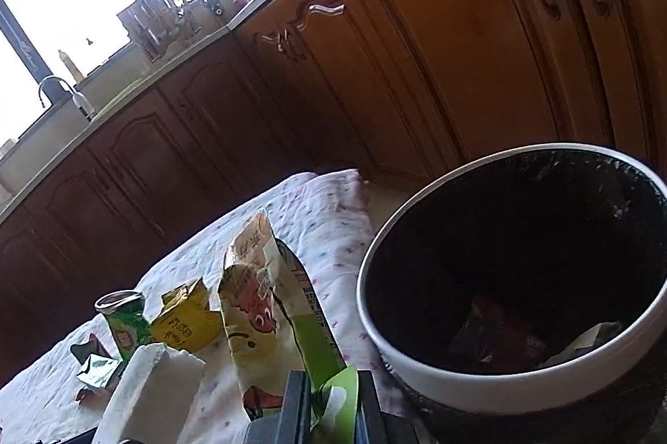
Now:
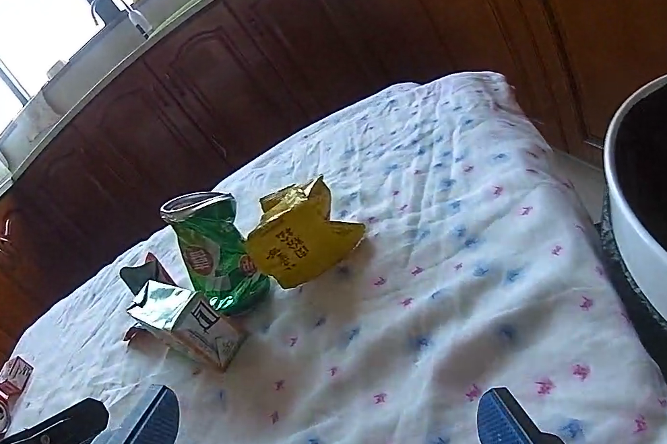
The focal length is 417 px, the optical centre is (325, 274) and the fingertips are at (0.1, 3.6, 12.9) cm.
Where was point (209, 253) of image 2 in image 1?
[130, 335]
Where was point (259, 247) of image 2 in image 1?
[159, 331]
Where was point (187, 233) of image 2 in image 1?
[114, 321]
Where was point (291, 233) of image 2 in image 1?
[178, 321]
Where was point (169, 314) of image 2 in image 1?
[104, 377]
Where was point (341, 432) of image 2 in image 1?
out of view
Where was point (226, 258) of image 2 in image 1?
[141, 338]
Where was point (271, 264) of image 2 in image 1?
[168, 341]
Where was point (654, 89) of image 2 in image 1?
[440, 184]
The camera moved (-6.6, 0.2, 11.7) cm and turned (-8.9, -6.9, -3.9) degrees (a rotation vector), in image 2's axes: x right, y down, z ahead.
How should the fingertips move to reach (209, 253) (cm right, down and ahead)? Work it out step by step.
In image 1: (130, 335)
Lens distortion: too large to triangulate
Depth by eye: about 27.3 cm
Right of the camera: about -7.8 cm
Down from the camera: about -1.4 cm
Offset = (right, down, depth) - fingertips = (-7.8, -1.4, 27.3) - (0.1, 3.6, 12.9) = (-7.9, -5.0, 14.4) cm
Would closing now pinch that exact spot? no
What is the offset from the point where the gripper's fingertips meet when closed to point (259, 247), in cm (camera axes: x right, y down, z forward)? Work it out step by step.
In image 1: (159, 331)
Lens distortion: too large to triangulate
Depth by eye: about 24.6 cm
Right of the camera = (x - centre x) * depth / focal length = (259 - 325) * 24.6 / 417 = -3.9 cm
Down from the camera = (y - centre y) * depth / focal length = (247 - 274) * 24.6 / 417 = -1.6 cm
Offset = (right, down, depth) - fingertips = (-3.9, -1.6, 24.6) - (0.1, 3.6, 12.9) = (-4.0, -5.2, 11.7) cm
Would closing now pinch that exact spot? no
